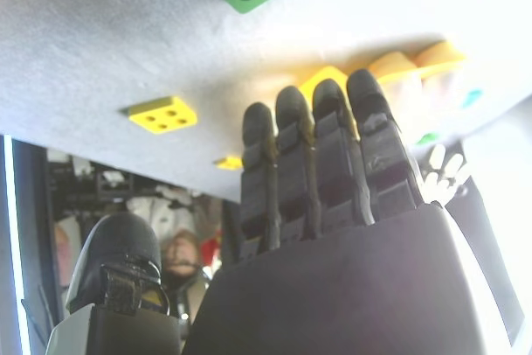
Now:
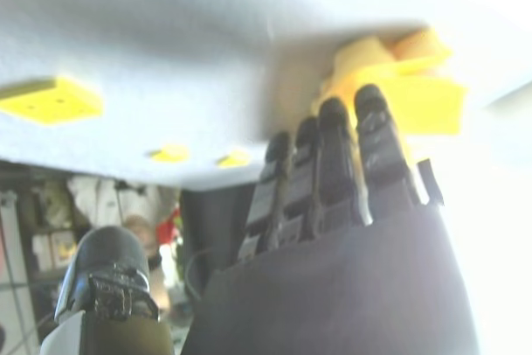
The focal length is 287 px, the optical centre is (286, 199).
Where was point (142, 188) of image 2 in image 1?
[192, 206]
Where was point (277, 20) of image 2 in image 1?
[329, 45]
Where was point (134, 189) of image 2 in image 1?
[186, 207]
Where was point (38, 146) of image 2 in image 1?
[139, 154]
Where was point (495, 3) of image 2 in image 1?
[500, 17]
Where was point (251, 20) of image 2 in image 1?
[310, 46]
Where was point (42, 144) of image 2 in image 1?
[143, 152]
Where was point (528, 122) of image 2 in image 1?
out of view
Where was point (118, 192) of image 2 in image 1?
[171, 210]
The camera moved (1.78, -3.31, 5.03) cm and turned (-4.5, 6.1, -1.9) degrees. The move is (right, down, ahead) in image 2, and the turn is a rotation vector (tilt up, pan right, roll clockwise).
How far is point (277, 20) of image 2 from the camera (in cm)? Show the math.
In image 1: (329, 45)
Lens distortion: small
Corrected for the turn = (329, 45) rotated by (4.5, -6.1, 1.9) degrees = (305, 18)
Shift in x = 305 − 277 = 28 px
Pixels from centre = 305 − 286 = 19 px
Depth = (focal length × move right − pixels from centre × move ahead) ÷ shift = (287 × 1.78 − 19 × 5.03) ÷ 28 = (510.86 − 95.57) ÷ 28 = 415.29 ÷ 28 = 14.8 cm
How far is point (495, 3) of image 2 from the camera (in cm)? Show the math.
In image 1: (500, 17)
Lens distortion: small
Corrected for the turn = (500, 17) rotated by (4.5, -6.1, 1.9) degrees = (471, 5)
Shift in x = 471 − 495 = -24 px
Pixels from centre = 471 − 286 = 185 px
Depth = (focal length × move right − pixels from centre × move ahead) ÷ shift = (287 × 1.78 − 185 × 5.03) ÷ (-24) = (510.86 − 930.55) ÷ (-24) = -419.69 ÷ (-24) = 17.5 cm
